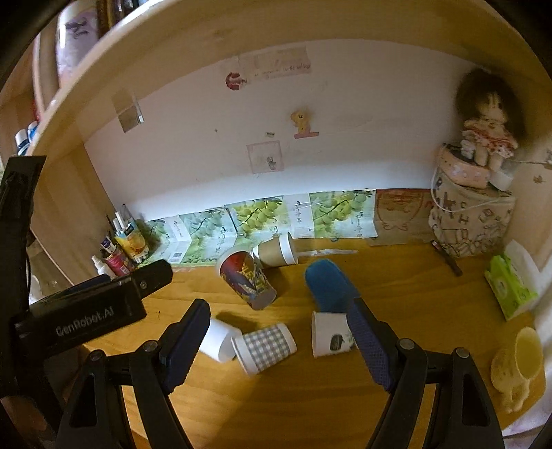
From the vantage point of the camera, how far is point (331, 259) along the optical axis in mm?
448

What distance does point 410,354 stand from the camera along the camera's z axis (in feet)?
0.211

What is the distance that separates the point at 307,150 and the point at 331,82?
0.154 metres

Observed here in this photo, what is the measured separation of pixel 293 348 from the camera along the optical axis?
0.288 m

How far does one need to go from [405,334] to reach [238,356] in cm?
26.7

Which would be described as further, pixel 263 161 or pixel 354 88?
pixel 263 161

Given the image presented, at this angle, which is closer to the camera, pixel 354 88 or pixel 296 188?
pixel 354 88

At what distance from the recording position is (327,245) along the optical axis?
484 mm

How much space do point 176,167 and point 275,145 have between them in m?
0.248

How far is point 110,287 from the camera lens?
0.238 feet

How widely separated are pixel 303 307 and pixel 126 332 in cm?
43.2

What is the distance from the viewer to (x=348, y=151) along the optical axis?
1.290 feet

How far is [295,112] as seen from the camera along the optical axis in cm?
35.4

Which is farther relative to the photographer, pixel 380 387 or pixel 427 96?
pixel 427 96

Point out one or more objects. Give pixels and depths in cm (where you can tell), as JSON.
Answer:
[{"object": "white lid", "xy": [288, 248], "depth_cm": 41.4}, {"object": "grey checked cup", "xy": [263, 347], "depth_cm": 27.4}, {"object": "yellow mug", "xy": [518, 363]}, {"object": "plain white cup", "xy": [218, 338], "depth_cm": 29.7}, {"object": "blue cup", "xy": [329, 285], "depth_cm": 33.4}, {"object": "doll", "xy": [489, 132]}]

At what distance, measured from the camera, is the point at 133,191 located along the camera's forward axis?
509mm

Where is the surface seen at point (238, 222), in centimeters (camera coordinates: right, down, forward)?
(-10.6, -5.7, 55.0)

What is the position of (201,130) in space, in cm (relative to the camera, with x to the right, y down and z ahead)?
(-16.7, -24.3, 39.1)
